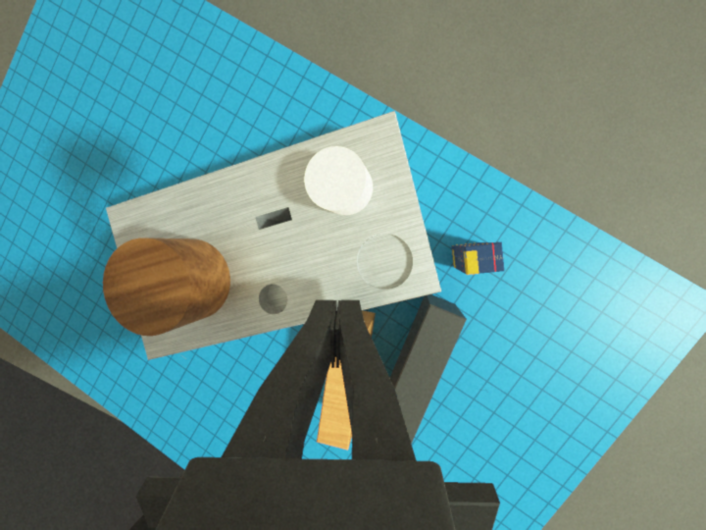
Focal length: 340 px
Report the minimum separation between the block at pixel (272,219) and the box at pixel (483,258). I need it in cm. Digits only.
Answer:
1.7
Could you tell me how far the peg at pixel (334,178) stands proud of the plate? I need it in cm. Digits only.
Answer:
3.0
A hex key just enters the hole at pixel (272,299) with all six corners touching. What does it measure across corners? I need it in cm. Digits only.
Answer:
2.0
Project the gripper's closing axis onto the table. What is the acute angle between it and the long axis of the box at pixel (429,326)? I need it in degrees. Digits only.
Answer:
69
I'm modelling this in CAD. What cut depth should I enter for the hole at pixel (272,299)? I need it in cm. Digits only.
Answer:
1.4
